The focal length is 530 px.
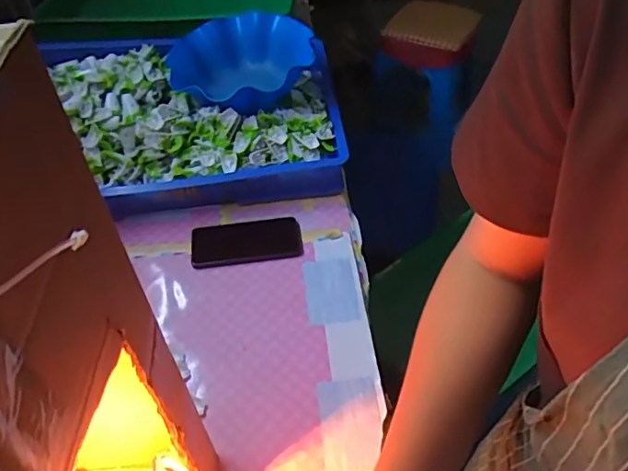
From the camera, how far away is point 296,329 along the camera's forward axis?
0.708 m

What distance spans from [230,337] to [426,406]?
1.227 ft

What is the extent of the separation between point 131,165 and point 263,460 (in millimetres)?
476

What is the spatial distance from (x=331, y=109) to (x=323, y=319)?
374 mm

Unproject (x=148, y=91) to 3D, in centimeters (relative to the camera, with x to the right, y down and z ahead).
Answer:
(-26.8, -23.3, 85.3)

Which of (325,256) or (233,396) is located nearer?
(233,396)

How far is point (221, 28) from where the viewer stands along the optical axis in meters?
0.935

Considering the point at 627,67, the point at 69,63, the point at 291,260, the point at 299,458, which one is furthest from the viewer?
the point at 69,63

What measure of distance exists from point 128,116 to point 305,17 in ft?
2.655

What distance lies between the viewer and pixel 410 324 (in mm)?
1197

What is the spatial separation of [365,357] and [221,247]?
0.270 meters

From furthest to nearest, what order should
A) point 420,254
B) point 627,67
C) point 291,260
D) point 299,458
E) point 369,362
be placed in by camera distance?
point 420,254
point 291,260
point 369,362
point 299,458
point 627,67

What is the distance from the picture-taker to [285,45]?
3.066ft

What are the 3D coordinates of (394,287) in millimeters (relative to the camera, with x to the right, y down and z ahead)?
(183, 118, 1224)

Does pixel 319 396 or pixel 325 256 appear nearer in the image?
pixel 319 396

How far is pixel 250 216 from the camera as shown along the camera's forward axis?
2.772ft

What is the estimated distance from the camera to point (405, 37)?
1749 millimetres

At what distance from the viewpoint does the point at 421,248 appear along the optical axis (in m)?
1.298

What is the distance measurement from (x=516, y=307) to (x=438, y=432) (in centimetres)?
10.6

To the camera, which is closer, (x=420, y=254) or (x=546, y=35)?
(x=546, y=35)

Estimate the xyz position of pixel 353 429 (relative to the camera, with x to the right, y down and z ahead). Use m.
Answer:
(0.044, 0.219, 0.612)

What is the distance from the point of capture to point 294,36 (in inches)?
36.47

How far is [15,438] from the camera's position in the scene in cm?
20.0
